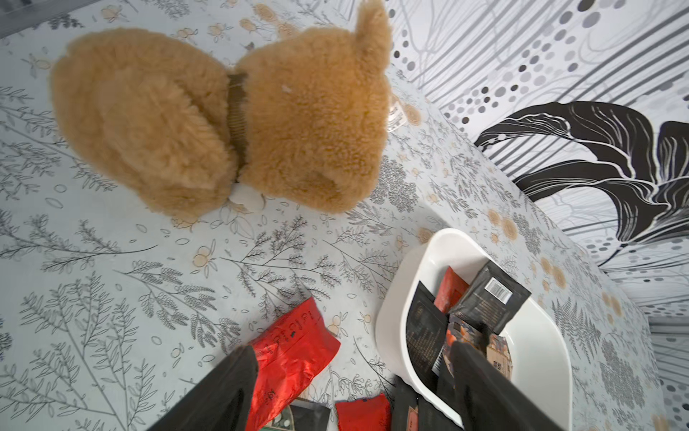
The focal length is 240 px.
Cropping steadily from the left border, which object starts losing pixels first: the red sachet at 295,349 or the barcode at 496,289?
the red sachet
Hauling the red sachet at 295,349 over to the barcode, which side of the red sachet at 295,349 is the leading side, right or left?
right
